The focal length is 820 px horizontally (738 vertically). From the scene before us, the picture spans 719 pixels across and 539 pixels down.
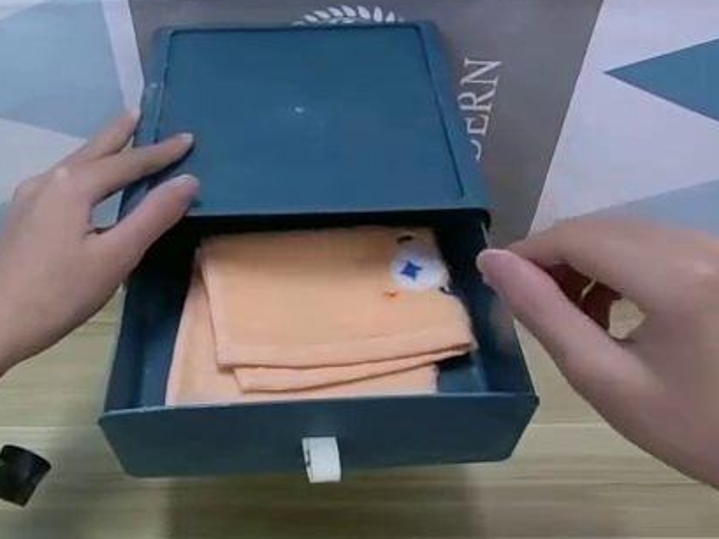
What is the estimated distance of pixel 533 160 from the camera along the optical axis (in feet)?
2.081

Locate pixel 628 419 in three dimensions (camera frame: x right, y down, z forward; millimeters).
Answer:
(91, 57, 286)

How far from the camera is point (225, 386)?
392 millimetres

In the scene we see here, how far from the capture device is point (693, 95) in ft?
1.965

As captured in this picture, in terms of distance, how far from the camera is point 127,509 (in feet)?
1.677

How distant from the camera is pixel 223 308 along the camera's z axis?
1.380ft

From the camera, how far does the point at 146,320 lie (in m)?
0.430

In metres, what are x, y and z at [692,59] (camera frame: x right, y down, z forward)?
(0.222, -0.156, 0.576)

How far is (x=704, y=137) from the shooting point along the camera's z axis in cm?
63.0

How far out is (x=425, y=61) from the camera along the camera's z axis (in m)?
0.512

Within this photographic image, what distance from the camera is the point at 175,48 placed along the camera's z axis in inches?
20.25

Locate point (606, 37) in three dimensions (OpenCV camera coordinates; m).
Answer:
(0.162, -0.170, 0.563)
